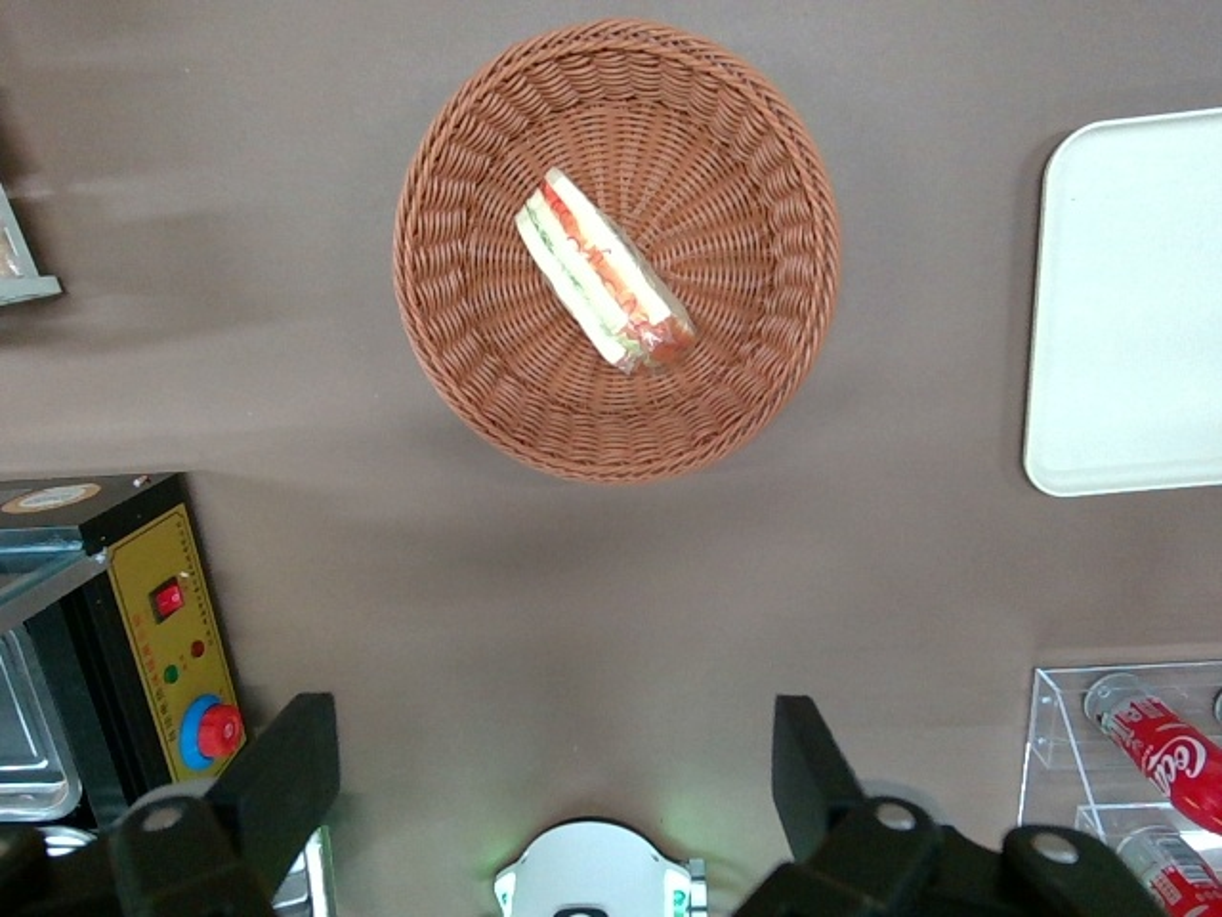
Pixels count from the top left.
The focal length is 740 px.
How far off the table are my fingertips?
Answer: About 419 mm
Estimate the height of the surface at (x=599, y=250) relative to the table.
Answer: About 92 mm
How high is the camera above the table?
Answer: About 557 mm
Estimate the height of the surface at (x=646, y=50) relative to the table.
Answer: About 59 mm
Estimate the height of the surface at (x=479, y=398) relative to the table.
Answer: About 44 mm
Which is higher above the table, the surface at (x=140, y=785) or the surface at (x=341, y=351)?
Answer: The surface at (x=140, y=785)
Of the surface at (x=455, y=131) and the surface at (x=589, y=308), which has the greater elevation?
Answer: The surface at (x=589, y=308)
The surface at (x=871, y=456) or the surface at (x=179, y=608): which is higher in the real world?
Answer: The surface at (x=179, y=608)
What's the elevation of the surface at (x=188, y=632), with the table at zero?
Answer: About 52 mm
